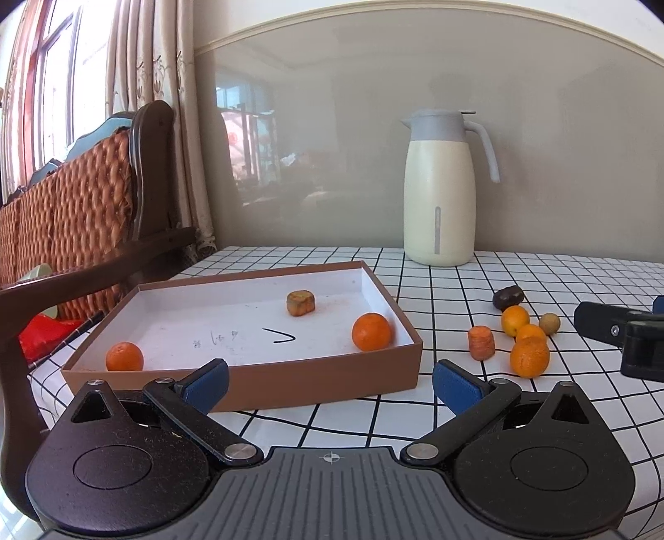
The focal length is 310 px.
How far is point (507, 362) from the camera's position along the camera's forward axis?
10.04 inches

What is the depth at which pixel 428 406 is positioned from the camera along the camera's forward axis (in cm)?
22.3

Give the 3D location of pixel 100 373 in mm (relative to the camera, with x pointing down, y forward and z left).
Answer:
(73, 199, 194)

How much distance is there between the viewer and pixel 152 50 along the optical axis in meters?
0.536

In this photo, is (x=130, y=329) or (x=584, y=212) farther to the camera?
(x=584, y=212)

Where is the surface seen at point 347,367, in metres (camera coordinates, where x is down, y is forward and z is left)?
(0.060, 0.224, -0.011)

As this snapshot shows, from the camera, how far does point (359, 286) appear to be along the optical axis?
0.420 metres

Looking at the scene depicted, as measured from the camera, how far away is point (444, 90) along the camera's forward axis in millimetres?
498

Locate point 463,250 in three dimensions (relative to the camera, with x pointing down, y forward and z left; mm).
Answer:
(-61, 490, -222)

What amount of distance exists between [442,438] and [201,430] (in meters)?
0.058

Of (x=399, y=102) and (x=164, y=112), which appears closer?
(x=399, y=102)

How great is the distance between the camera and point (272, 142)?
636 millimetres

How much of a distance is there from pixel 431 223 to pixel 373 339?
274 millimetres

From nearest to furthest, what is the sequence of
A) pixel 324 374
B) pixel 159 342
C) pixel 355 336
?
pixel 324 374
pixel 355 336
pixel 159 342

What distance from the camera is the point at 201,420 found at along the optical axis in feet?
0.230

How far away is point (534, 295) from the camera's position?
374mm

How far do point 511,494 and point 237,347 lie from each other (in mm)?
305

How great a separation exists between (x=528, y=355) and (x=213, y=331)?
0.329m

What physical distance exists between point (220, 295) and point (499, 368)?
0.346 meters

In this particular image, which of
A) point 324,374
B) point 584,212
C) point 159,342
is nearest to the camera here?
point 324,374

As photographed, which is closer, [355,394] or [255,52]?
[355,394]

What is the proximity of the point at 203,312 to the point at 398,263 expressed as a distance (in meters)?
0.332

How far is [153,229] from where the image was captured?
0.609 metres
